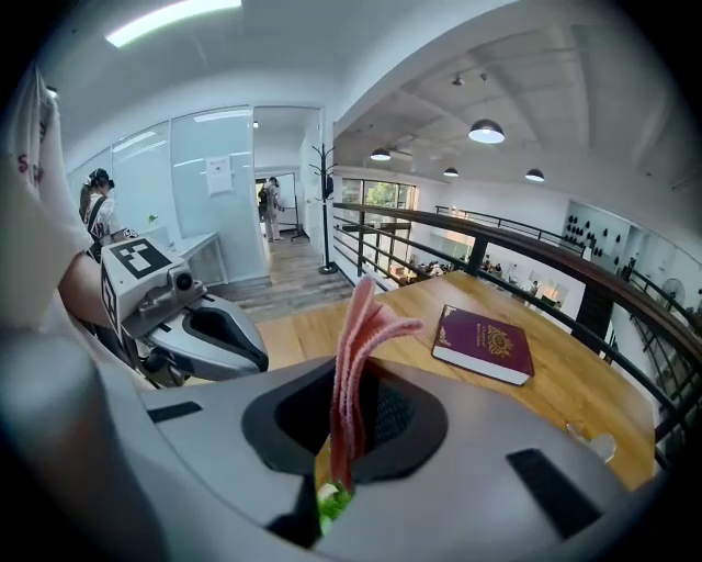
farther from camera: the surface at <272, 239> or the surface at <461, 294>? The surface at <272, 239>.
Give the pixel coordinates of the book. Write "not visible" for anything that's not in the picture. <484, 346>
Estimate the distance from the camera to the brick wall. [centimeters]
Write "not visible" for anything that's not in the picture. not visible
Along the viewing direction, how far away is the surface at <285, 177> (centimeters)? Estimated at 364 cm.
